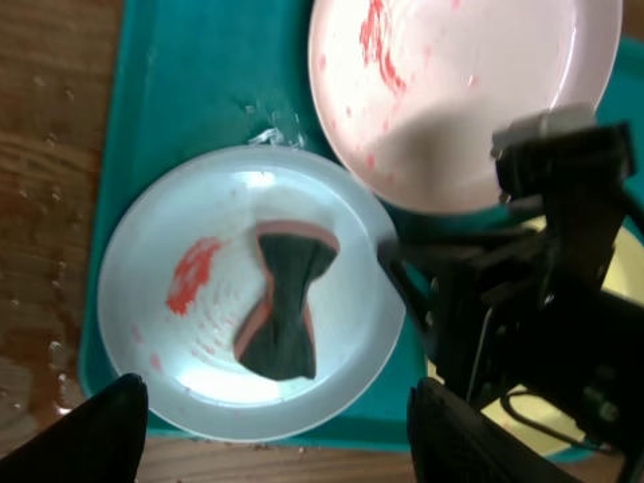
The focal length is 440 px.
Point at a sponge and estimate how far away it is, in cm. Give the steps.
Position in the image: (273, 348)
Edge pixels: (271, 379), (300, 222)
Apparent size = √((300 - 271)² + (379 - 222)²) = 160 px
Real size ≈ 9.6 cm
Distance from the camera = focal length × real size / apparent size = 440 × 9.6 / 160 = 26.4 cm
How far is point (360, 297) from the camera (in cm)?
28.9
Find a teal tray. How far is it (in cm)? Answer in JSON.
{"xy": [211, 85], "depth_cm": 24.7}
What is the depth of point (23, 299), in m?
0.256
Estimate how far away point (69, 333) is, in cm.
26.5
